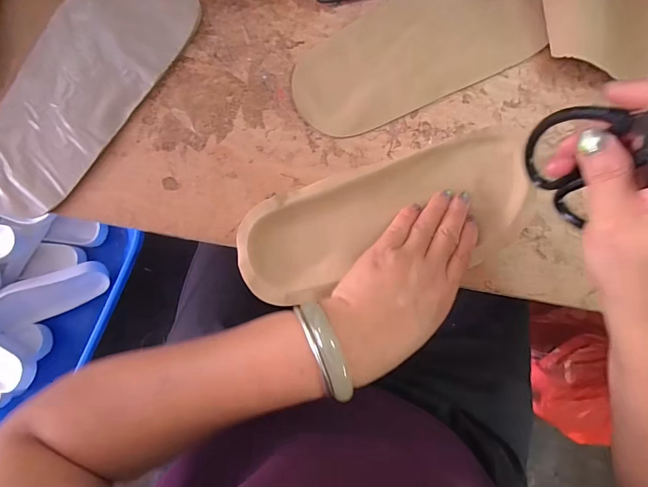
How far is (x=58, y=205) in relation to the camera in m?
0.314

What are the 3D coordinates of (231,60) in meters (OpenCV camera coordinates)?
(-0.089, -0.172, 0.357)

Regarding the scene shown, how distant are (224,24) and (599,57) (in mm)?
348

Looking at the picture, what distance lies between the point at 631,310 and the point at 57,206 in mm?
424

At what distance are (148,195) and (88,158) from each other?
0.062 metres

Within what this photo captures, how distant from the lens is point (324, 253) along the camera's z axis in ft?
1.021

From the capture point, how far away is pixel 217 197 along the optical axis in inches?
13.21

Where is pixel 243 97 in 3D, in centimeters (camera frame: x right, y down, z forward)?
(-7.6, -13.5, 35.2)

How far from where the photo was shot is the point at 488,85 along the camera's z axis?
38.2cm

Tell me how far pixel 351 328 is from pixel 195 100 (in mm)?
250

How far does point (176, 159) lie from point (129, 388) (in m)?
0.196

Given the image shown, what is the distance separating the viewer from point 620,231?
0.239m

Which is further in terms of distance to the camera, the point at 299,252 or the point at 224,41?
the point at 224,41

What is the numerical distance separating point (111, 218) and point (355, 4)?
30.4 centimetres

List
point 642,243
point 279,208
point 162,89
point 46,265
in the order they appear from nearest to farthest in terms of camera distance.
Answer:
point 642,243
point 279,208
point 162,89
point 46,265

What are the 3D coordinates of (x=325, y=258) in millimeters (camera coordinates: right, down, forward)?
(-1, 12, 311)

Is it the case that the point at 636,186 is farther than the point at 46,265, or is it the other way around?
the point at 46,265

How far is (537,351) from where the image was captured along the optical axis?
3.022ft

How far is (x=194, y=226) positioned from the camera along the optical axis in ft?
1.083

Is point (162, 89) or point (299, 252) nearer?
point (299, 252)

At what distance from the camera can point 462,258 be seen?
0.310 m

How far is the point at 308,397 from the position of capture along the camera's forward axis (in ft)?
0.809

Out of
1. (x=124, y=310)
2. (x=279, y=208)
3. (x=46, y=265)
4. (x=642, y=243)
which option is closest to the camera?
(x=642, y=243)
